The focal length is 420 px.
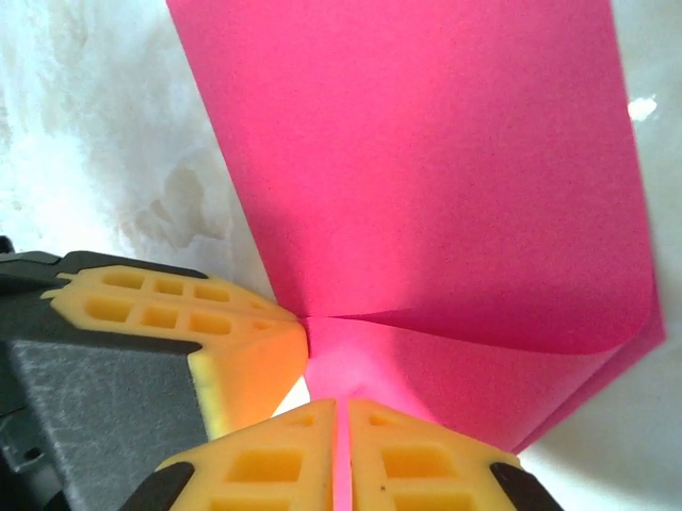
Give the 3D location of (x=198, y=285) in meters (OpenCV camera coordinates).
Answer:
(-0.042, 0.007, 0.122)

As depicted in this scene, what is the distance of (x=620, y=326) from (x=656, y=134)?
3.1 centimetres

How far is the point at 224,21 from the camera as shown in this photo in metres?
0.105

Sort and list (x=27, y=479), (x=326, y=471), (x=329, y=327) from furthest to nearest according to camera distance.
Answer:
1. (x=329, y=327)
2. (x=27, y=479)
3. (x=326, y=471)

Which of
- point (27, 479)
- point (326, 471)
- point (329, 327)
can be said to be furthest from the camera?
point (329, 327)

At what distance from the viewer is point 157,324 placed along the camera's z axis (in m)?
0.103

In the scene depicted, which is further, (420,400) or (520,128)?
(420,400)

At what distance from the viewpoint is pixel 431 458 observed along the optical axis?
7.1 cm

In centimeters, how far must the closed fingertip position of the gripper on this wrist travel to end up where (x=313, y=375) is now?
3.5

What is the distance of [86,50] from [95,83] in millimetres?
11

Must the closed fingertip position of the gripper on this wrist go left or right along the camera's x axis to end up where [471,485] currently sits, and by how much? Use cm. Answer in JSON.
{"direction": "right", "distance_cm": 1.7}

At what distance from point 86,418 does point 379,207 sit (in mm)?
73

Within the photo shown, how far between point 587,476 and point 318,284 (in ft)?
0.238

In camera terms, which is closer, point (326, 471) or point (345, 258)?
point (326, 471)

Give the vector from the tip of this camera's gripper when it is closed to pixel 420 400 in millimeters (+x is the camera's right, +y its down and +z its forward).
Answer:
(19, -1, 9)

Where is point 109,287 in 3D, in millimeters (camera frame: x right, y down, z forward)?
(-59, 7, 106)

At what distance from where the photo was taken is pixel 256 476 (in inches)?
2.84

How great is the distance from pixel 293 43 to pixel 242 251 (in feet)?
0.206

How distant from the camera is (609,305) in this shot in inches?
2.71

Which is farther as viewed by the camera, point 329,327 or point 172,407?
point 329,327

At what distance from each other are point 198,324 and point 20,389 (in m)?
0.038

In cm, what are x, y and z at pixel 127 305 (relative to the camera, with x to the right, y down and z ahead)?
(-5.2, 1.1, 10.2)

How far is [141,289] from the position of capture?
11.0 centimetres

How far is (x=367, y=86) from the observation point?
8.5 cm

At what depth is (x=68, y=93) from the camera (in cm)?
17.6

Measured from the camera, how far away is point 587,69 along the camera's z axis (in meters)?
0.061

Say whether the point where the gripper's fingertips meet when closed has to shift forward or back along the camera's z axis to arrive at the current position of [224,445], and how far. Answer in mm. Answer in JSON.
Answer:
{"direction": "back", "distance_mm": 24}
